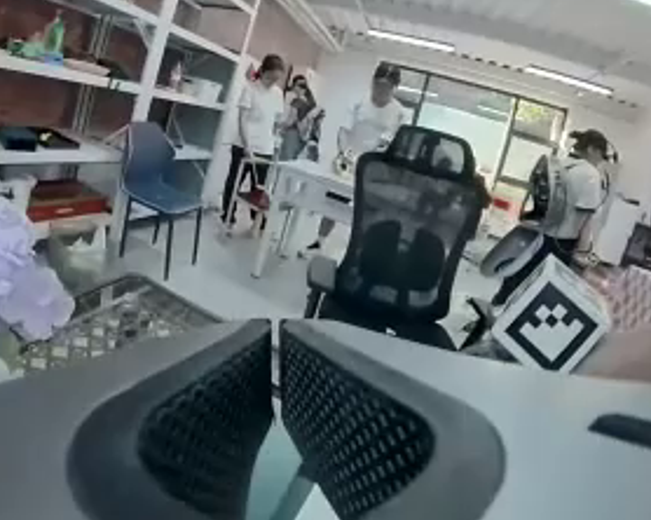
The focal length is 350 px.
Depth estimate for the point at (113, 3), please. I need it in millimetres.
about 1228 millimetres
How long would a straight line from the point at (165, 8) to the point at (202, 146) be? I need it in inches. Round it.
about 56 inches
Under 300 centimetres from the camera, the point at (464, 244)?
yes
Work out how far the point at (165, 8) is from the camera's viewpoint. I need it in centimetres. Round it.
about 154 centimetres
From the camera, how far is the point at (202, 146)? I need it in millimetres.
about 2878 millimetres
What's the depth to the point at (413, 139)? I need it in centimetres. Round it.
about 125 centimetres
